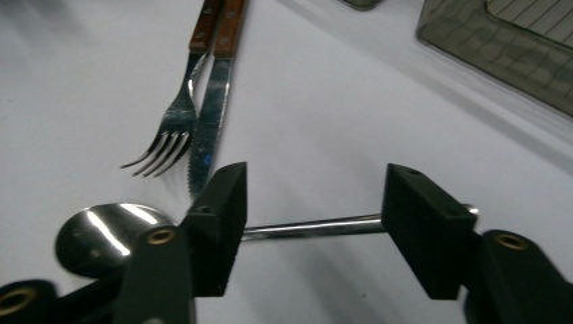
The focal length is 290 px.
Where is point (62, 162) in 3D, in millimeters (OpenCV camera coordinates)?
(-130, 0, 170)

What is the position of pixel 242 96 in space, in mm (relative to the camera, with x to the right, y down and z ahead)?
(-27, -40, 181)

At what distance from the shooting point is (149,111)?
0.183 meters

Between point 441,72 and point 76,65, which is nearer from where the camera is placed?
point 441,72

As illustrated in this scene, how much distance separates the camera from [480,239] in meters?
0.064

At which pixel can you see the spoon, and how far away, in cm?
[108, 238], 12.1 cm

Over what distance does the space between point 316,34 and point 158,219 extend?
0.513ft

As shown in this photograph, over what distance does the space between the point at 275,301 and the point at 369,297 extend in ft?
0.127

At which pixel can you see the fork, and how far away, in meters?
(172, 131), 0.170 meters

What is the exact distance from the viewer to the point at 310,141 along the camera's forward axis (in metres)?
0.160

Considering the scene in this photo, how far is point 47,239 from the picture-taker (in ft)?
0.480

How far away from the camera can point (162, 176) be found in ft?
0.519

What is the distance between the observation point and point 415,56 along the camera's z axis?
185mm

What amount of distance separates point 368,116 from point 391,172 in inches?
3.11

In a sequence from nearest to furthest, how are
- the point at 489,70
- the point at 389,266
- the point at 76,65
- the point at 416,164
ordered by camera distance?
1. the point at 389,266
2. the point at 416,164
3. the point at 489,70
4. the point at 76,65

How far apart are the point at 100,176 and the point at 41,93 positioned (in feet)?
0.314

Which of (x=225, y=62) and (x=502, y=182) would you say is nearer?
(x=502, y=182)

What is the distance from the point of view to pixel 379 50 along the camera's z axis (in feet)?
0.622

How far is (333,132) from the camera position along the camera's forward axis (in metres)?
0.161
